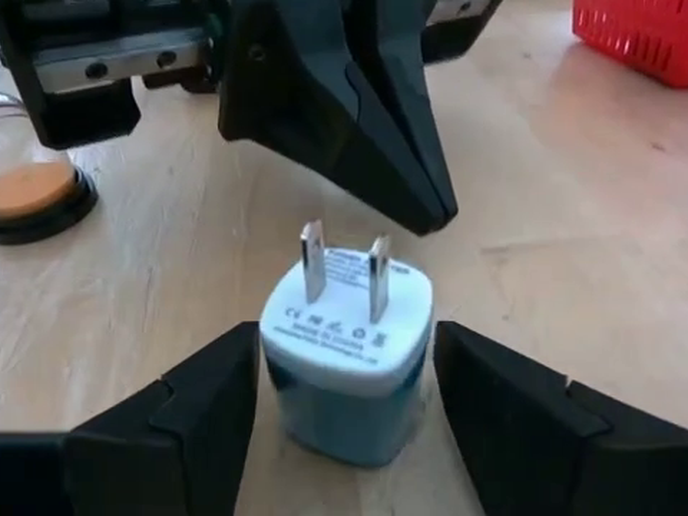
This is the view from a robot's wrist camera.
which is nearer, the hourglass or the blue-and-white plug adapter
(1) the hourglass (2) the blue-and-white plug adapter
2
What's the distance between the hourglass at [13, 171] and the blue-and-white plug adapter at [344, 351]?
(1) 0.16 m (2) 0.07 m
1
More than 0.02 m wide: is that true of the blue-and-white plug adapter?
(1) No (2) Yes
2
